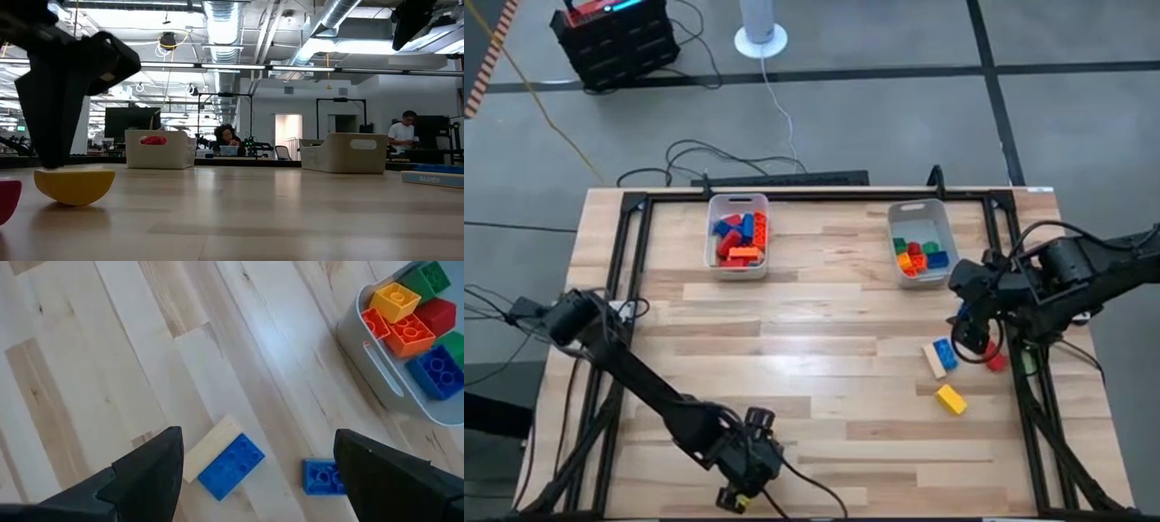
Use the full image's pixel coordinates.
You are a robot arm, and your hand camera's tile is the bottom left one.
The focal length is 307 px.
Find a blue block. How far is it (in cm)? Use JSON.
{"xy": [322, 475], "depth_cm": 30.2}
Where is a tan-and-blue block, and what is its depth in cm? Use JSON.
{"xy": [223, 463], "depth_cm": 30.3}
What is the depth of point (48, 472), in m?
0.325
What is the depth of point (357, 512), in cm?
9.1
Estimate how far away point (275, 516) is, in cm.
31.4
